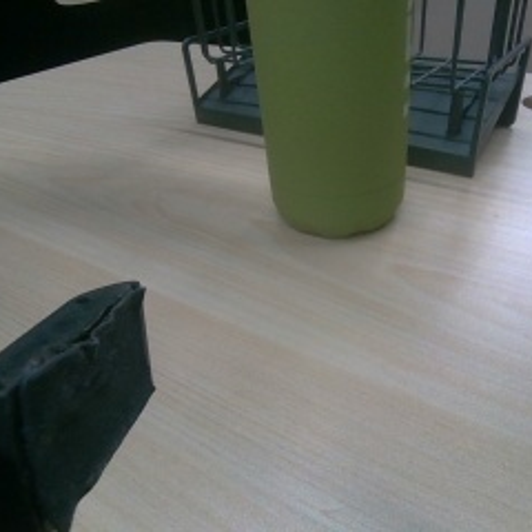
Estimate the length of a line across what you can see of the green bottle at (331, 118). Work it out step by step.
True size ≈ 6.7 cm
Edges: (262, 118), (406, 118)
Apparent size = 406 - 262 = 144 px
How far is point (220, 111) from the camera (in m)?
0.362
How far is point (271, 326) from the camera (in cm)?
19.3
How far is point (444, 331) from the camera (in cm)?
18.7
